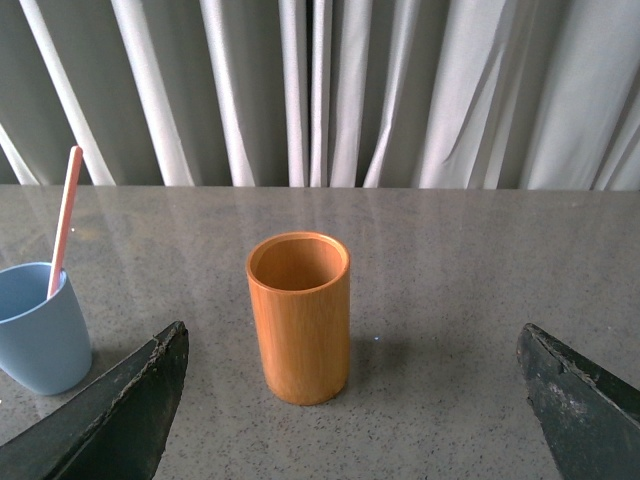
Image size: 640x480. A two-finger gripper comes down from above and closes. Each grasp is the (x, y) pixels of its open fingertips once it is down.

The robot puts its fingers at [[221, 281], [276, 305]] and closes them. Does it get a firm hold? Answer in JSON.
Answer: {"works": false, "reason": "slips"}

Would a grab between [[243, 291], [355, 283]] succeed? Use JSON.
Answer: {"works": true}

